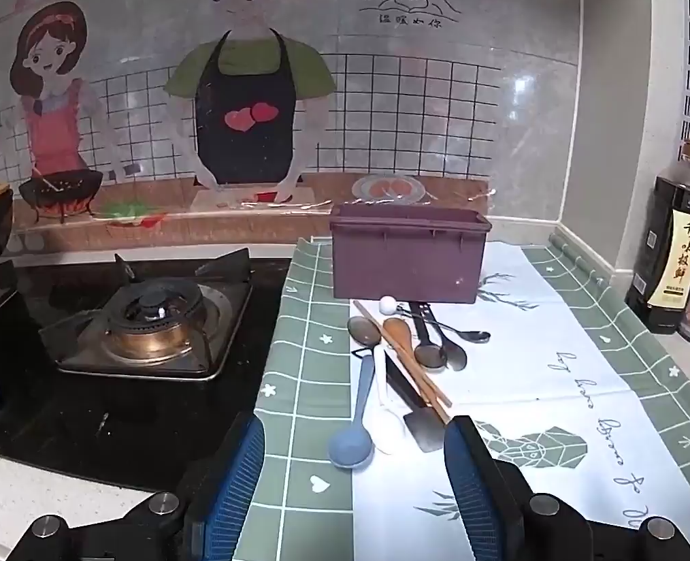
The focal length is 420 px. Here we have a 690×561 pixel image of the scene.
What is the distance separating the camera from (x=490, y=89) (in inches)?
23.29

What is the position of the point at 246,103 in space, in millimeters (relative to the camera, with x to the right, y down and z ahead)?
(-155, -280, 608)

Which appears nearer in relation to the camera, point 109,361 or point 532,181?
point 109,361

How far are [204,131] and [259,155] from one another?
102 mm

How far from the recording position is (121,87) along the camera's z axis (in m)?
0.583

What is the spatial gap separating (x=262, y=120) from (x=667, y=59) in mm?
606

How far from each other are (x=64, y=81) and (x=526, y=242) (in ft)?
2.898

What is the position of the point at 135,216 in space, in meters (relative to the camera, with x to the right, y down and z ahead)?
(-0.377, -0.121, 0.685)

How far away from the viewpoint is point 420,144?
0.638m

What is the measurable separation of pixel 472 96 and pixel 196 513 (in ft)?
2.197

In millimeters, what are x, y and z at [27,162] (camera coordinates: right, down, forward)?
(-624, -246, 627)

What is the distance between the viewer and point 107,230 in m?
0.684

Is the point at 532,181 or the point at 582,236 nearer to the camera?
the point at 582,236

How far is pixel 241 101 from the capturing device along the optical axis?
605mm

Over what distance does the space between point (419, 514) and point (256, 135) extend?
1.896 ft

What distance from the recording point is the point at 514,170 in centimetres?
65.0

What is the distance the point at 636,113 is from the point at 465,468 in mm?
570

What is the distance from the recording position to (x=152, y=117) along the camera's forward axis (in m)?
0.610

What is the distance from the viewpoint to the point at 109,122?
1.999ft

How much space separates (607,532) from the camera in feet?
0.201

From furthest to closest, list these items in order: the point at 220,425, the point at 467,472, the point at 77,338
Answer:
1. the point at 77,338
2. the point at 220,425
3. the point at 467,472

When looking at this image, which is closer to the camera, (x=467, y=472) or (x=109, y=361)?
(x=467, y=472)

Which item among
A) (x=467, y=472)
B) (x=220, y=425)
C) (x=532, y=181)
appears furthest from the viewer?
(x=532, y=181)
